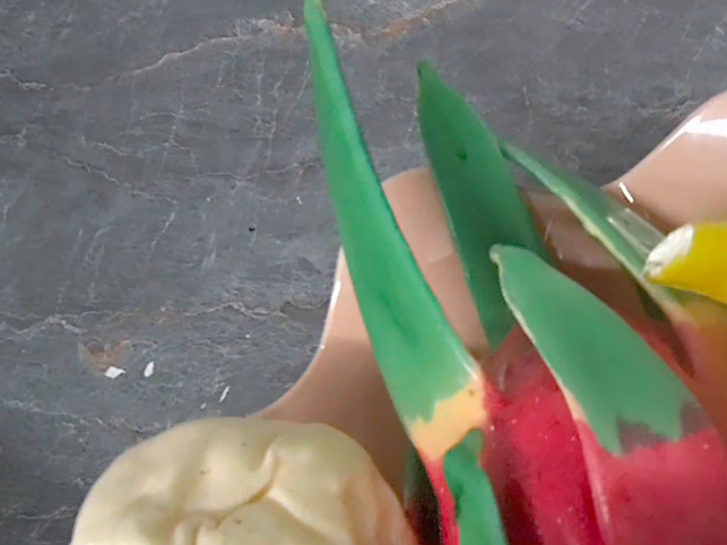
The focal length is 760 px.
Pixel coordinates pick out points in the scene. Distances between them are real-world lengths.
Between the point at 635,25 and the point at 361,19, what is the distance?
4.55 inches

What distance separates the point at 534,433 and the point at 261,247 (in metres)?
0.20

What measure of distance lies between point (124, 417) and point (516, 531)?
0.667 feet

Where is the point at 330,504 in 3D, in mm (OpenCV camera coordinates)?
(-5, 39, 142)

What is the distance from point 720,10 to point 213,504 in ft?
0.80

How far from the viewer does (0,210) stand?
37.4 centimetres

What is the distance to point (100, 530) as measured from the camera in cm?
14.1

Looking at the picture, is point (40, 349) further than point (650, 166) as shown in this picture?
Yes

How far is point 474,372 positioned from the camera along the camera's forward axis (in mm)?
133

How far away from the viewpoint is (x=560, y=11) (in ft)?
1.00

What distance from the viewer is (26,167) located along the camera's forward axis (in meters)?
0.38

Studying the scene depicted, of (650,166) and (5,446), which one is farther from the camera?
(5,446)

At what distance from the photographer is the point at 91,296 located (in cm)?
32.9

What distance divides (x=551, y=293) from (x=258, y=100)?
0.759 feet

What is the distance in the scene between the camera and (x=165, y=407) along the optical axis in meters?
0.29

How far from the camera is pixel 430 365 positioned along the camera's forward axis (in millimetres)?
140

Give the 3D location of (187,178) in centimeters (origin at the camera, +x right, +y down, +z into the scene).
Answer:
(-6.2, -3.1, 34.1)

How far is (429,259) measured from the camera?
189 millimetres

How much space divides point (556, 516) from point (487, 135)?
0.10 meters

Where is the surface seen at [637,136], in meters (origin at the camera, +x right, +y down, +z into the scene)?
(0.095, -0.046, 0.262)
